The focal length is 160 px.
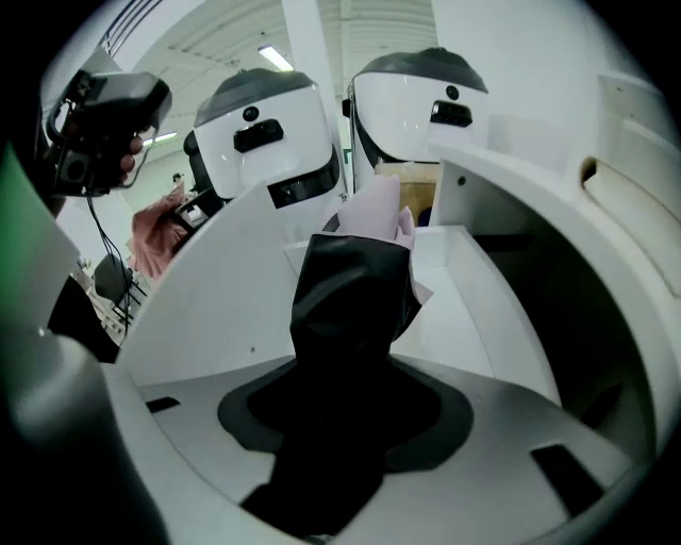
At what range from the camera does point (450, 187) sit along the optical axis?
0.205m

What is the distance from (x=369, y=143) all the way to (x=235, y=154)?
0.502 metres

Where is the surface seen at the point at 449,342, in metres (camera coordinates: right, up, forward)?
(0.153, -0.095, 0.195)

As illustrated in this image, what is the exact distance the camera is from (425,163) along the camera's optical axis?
0.475 metres

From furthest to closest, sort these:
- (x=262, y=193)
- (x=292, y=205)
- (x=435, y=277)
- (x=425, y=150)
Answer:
(x=292, y=205)
(x=425, y=150)
(x=435, y=277)
(x=262, y=193)

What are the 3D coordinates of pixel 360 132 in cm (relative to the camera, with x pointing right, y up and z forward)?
(7.5, 60.9, 54.8)

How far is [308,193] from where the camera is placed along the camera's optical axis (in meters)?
0.601

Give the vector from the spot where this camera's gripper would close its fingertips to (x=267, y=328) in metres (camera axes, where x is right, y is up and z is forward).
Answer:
(-0.087, -0.014, 0.080)

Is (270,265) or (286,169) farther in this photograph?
(286,169)

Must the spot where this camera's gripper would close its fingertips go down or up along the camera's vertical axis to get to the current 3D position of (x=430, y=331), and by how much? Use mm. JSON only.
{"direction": "down", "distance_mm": 29}

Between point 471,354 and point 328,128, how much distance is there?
794mm

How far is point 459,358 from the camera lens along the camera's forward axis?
0.584 feet

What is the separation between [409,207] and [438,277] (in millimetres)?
188

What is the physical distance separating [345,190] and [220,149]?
1.759 feet

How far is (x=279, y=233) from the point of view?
0.245 m

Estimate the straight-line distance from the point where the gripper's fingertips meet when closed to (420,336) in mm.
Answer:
162

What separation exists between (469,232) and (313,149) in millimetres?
582

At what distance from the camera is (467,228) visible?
256mm

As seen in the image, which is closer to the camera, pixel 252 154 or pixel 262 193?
pixel 262 193

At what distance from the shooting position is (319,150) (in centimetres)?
51.8

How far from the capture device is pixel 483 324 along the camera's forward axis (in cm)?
17.7

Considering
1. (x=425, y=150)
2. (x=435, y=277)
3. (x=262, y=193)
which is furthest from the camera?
(x=425, y=150)

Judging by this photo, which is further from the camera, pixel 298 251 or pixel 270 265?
pixel 298 251

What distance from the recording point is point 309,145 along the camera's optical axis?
49.1 centimetres

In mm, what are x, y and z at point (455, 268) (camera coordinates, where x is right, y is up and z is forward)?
(194, 11, 242)

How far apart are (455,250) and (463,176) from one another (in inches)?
4.71

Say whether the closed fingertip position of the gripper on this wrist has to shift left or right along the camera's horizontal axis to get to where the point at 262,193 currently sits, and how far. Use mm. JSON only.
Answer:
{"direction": "left", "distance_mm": 112}
